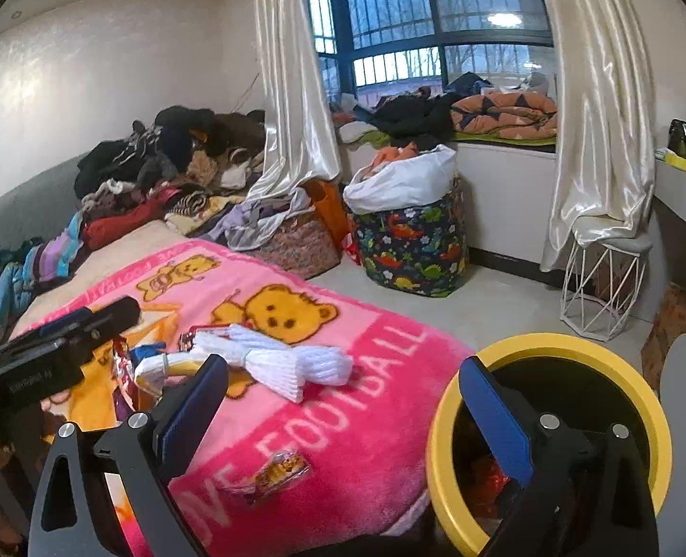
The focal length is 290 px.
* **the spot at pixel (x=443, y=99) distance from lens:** 123 cm
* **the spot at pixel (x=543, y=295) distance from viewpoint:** 116 cm
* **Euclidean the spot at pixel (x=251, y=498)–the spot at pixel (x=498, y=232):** 147 cm
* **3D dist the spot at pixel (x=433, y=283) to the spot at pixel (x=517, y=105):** 92 cm
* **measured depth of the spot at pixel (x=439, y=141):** 124 cm
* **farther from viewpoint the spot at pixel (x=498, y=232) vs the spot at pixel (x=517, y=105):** the spot at pixel (x=498, y=232)
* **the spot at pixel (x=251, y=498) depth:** 17 cm
